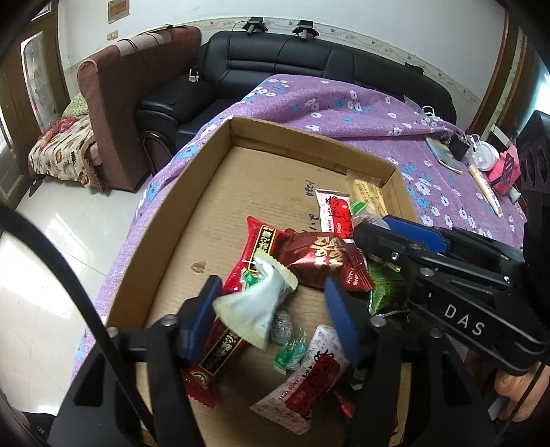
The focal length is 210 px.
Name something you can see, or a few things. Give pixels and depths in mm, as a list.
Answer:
- pale green-white packet (254, 309): 102 mm

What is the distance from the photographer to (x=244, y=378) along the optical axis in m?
0.108

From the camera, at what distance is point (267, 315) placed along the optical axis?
0.104 meters

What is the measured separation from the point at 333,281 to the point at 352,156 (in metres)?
0.165

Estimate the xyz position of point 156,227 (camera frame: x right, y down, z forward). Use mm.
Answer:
(-79, 1, 129)

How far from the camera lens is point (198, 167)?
6.78 inches

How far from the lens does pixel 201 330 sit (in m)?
0.078

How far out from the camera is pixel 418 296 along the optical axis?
0.065 meters

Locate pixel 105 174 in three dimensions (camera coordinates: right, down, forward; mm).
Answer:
(-1064, -331, 1003)

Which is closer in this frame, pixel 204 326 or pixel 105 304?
pixel 204 326

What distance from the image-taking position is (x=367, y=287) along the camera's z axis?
0.125 m

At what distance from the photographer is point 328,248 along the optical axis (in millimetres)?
136

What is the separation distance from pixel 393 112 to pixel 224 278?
54.4 cm

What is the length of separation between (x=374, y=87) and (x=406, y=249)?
1.396m

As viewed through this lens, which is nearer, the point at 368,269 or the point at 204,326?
the point at 204,326

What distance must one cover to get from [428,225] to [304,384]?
0.771 feet

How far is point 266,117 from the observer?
0.817 feet
